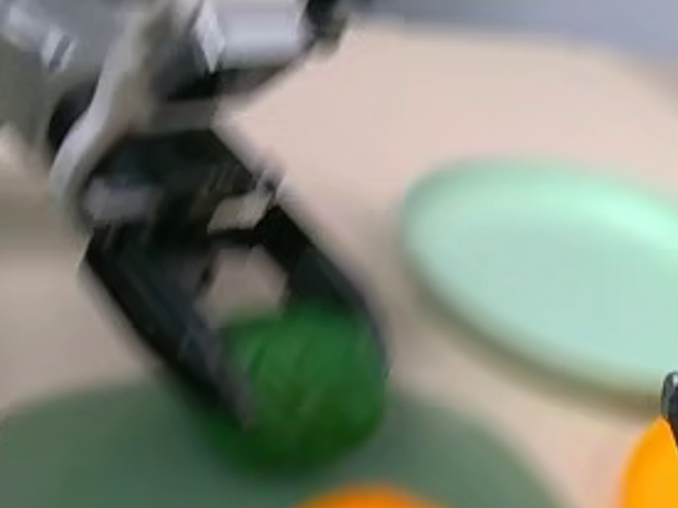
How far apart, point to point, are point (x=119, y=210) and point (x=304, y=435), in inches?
3.6

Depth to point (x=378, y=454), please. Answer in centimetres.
33.8

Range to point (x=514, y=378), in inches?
15.9

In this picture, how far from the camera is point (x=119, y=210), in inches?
11.9

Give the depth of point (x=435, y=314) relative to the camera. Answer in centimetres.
43.1

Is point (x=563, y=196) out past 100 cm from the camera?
No

